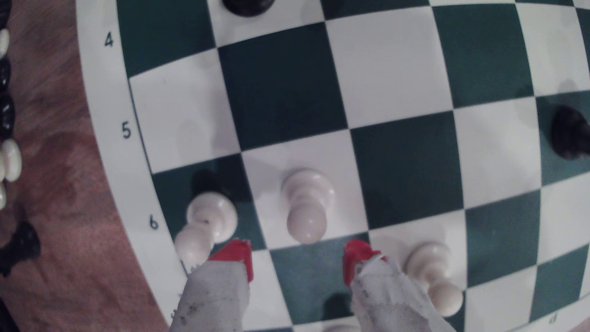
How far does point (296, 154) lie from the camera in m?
0.124

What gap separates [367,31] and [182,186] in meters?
0.082

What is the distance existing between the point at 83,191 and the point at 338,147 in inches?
4.16

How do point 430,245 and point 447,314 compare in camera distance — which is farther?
point 430,245

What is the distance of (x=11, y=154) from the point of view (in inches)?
4.85

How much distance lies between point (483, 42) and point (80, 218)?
175 millimetres

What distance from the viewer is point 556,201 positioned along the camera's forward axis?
126mm

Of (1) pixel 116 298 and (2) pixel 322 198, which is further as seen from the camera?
(1) pixel 116 298

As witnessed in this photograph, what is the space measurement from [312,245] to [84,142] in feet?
0.326

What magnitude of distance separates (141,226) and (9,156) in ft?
0.277

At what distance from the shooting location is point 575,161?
0.397 ft

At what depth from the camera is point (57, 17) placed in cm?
11.0

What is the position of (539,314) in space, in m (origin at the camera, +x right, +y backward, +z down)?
(0.115, -0.142, 0.071)

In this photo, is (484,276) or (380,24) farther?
(484,276)

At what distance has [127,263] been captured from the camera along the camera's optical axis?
5.51 inches

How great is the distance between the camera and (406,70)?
0.116 m

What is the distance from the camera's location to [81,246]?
14.0cm

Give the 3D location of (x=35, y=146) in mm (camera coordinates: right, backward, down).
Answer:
(-126, -127, -13)

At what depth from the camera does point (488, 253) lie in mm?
133

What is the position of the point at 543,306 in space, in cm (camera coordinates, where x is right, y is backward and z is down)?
(11.6, -14.1, 6.6)
